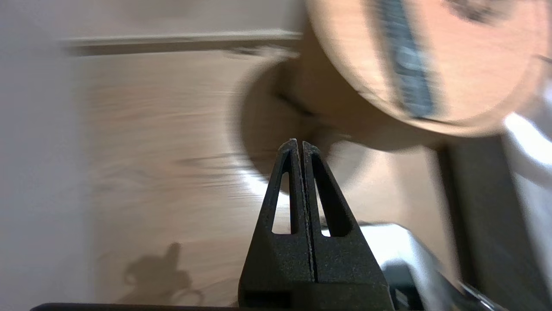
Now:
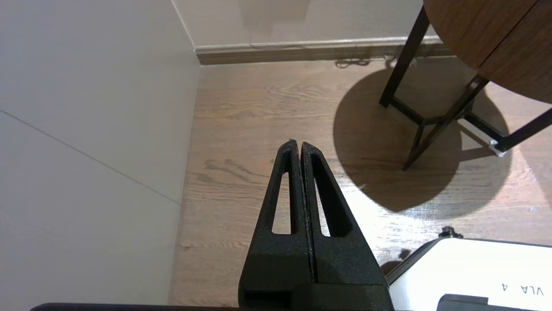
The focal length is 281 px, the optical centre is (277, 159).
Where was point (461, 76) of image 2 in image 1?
hidden
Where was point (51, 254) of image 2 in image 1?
out of view
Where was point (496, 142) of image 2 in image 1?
hidden
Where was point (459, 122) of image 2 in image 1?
hidden
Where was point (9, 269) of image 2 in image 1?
out of view
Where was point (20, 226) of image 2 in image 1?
out of view
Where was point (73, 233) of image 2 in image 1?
out of view
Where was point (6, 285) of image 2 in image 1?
out of view
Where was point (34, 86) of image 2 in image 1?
out of view
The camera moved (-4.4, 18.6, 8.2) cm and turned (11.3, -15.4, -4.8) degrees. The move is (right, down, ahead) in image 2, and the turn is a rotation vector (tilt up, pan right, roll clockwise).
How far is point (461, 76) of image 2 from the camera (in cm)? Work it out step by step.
In image 1: hidden, so can't triangulate
Depth ≈ 88.0 cm
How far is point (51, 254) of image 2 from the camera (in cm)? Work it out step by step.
In image 1: out of view, so can't triangulate
Depth ≈ 39.2 cm
